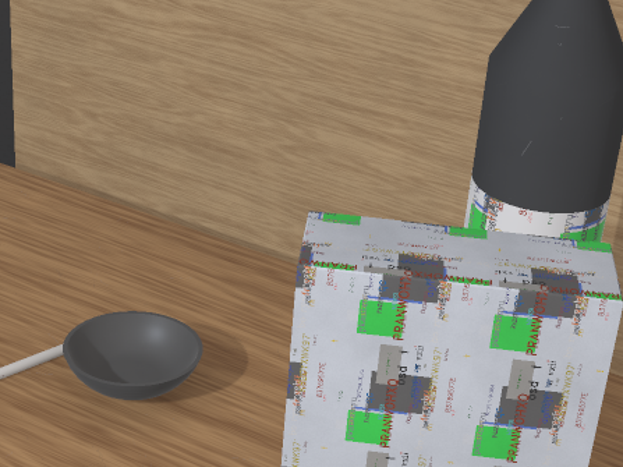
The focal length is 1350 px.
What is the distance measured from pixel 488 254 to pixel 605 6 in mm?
219

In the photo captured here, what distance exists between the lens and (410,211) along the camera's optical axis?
1140 mm

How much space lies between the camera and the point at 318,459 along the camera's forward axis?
0.678 m

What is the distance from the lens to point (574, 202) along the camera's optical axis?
82.1 centimetres

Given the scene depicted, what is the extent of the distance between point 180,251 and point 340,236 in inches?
16.73

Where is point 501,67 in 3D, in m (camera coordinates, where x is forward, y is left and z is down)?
(0.808, -0.113, -0.099)

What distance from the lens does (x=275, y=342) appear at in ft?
3.144

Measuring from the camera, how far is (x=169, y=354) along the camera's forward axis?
91.8 centimetres

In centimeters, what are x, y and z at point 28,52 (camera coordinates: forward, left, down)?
(128.8, 26.9, -17.2)

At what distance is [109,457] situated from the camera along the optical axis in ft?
2.711

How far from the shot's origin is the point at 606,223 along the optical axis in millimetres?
1053

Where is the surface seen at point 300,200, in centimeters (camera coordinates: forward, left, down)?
(119.3, 1.0, -2.9)

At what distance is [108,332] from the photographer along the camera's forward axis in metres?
0.921

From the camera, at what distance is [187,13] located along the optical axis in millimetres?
1179
